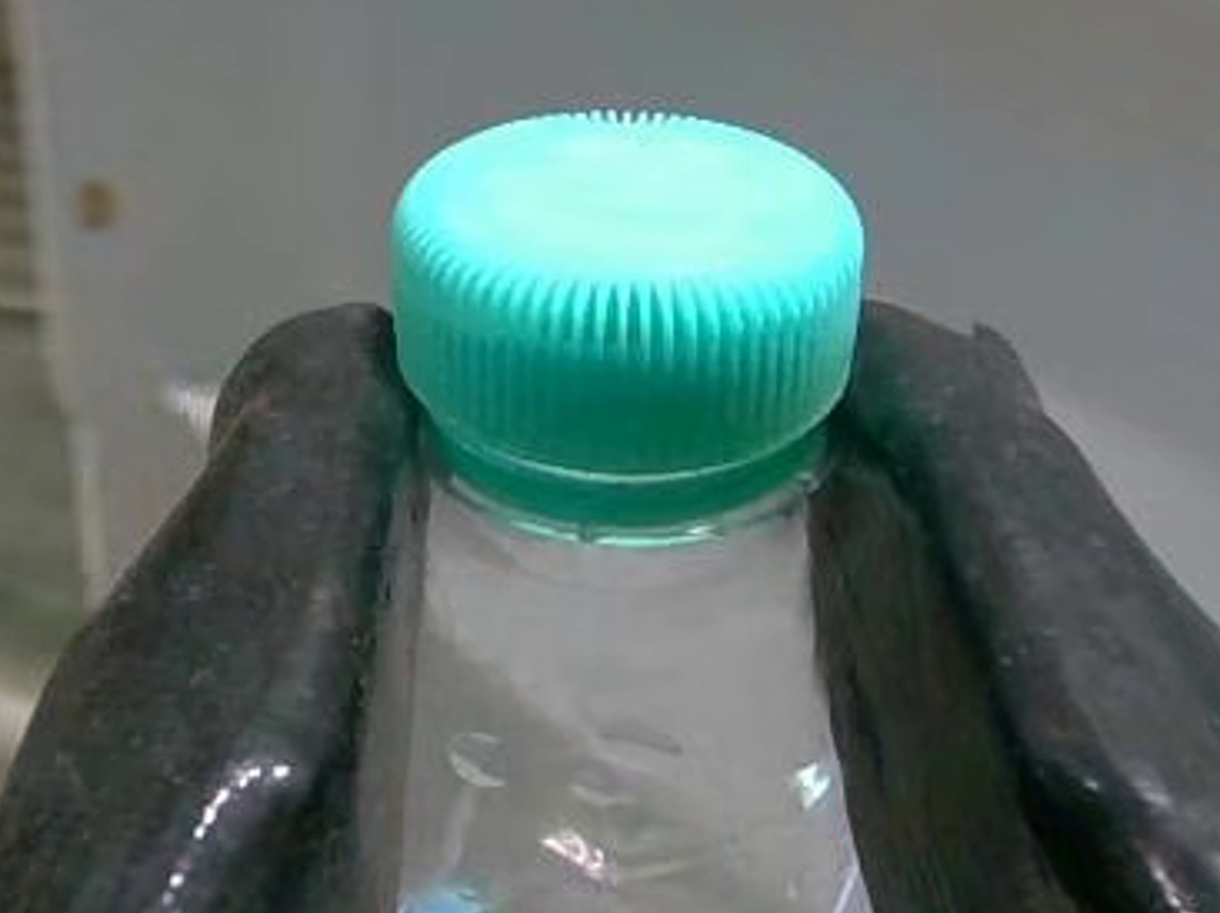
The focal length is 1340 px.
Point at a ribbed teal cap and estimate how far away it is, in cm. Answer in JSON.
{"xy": [625, 288], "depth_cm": 7.4}
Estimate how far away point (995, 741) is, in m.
0.06
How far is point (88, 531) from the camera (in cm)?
42.2
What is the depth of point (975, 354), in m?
0.08
